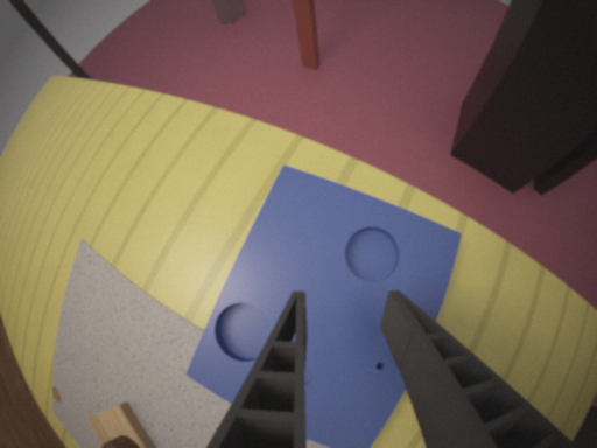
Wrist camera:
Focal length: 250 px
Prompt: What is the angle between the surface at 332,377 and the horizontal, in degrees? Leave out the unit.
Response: 0

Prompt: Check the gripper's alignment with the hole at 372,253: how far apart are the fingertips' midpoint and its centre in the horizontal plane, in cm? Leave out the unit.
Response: 3.7

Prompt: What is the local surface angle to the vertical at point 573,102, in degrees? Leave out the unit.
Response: 0

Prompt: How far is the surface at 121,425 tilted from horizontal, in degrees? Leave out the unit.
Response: 0

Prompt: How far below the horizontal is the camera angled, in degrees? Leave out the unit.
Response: 72

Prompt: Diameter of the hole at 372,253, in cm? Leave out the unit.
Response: 3.5

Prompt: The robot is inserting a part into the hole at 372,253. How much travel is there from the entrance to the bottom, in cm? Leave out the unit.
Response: 0.9

